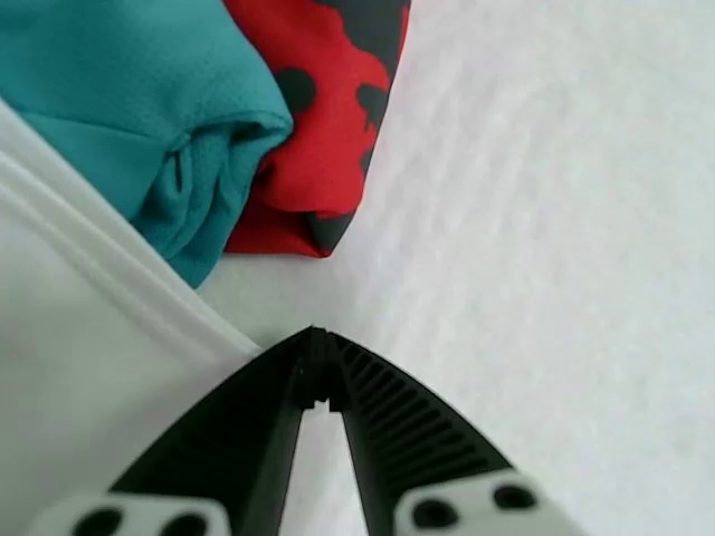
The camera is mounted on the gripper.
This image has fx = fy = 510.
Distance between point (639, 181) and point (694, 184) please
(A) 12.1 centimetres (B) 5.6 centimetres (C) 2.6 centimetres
(C)
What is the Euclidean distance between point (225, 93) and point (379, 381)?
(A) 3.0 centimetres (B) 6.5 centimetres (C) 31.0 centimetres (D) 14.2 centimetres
(B)
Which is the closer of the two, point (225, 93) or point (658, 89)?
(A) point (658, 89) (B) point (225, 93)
(B)
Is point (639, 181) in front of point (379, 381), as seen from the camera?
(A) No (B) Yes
(A)
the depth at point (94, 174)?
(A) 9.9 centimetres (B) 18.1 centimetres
(A)
